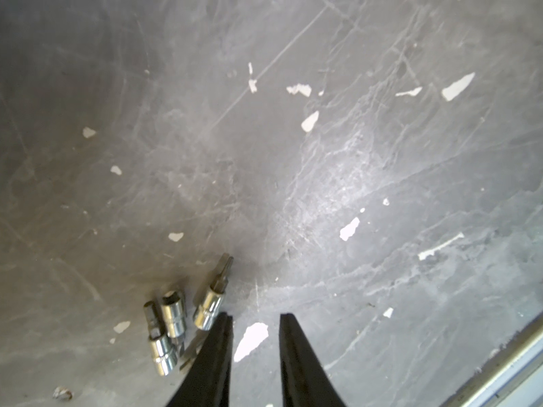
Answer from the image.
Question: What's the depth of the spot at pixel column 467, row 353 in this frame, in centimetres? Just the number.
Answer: 15.2

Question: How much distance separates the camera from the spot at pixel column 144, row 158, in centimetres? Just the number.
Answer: 9.8

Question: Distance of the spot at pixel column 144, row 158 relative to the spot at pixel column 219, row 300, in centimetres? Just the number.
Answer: 7.2

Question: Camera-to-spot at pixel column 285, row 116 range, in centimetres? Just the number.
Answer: 10.3

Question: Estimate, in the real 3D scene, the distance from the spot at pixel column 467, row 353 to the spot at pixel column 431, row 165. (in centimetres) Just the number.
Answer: 11.6

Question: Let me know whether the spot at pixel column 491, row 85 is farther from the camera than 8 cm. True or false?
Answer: True

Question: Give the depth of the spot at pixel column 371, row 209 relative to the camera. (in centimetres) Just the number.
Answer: 12.0

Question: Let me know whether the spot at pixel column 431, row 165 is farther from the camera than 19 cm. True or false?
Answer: False

